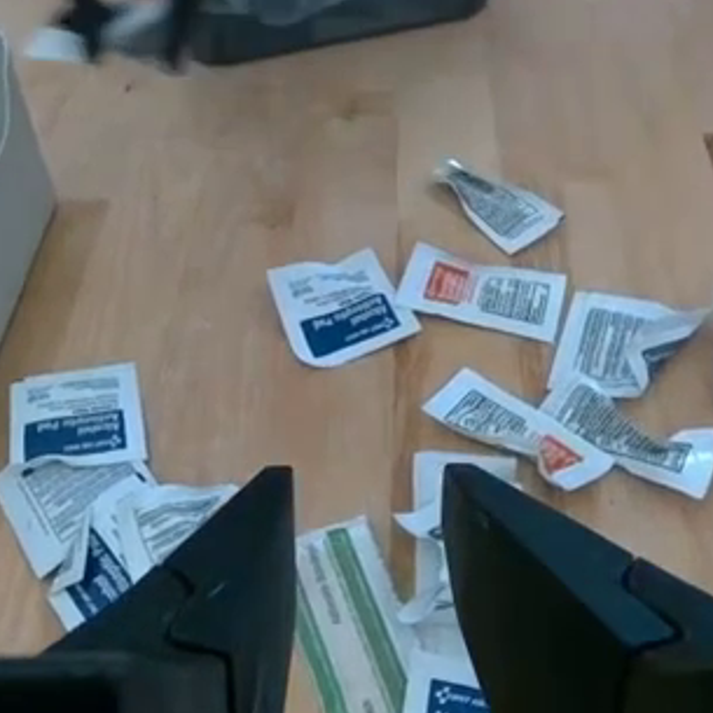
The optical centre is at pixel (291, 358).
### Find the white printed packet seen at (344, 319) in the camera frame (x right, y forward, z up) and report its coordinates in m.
[0.022, 0.307, 0.015]

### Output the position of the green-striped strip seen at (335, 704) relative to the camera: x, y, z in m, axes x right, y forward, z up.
[0.013, 0.220, -0.101]

